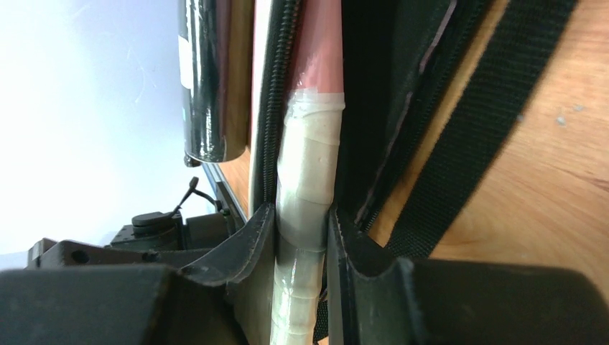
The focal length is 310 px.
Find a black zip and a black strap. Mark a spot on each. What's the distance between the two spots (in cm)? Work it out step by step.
Black zip: at (411, 136), depth: about 12.8 cm
Black strap: at (525, 37), depth: about 8.6 cm
Offset across the image: about 2.9 cm
Depth offset = 12.8 - 8.6 = 4.2 cm
Total distance = sqrt(offset across the image^2 + depth offset^2) = sqrt(2.9^2 + 4.2^2) = 5.1 cm
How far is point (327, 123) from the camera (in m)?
0.113
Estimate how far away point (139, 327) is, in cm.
3.1
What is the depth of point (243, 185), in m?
0.392
